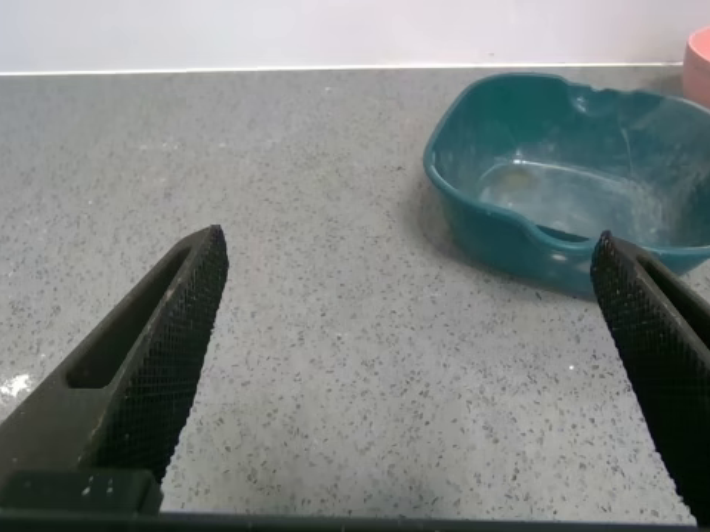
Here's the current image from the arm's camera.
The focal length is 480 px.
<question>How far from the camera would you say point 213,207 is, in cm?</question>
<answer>41.4</answer>
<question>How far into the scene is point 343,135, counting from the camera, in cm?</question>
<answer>48.7</answer>
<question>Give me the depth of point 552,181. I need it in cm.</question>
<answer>41.5</answer>
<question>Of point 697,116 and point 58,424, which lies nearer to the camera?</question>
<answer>point 58,424</answer>
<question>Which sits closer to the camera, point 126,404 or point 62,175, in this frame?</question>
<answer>point 126,404</answer>
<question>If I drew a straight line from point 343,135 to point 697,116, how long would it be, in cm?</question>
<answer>30.4</answer>
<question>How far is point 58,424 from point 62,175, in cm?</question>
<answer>46.4</answer>
